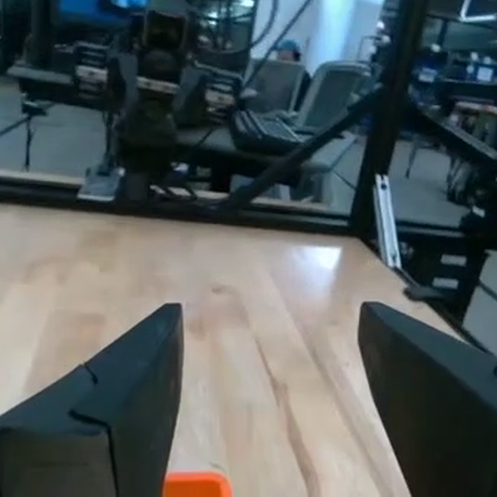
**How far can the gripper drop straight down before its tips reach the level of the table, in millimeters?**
191mm

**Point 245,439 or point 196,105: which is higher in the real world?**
Point 196,105

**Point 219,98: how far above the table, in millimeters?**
193mm

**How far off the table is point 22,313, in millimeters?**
0mm

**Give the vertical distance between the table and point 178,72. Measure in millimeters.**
215mm

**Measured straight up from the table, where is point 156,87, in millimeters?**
196mm

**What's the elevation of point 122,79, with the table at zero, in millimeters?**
201mm

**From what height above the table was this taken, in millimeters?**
246mm

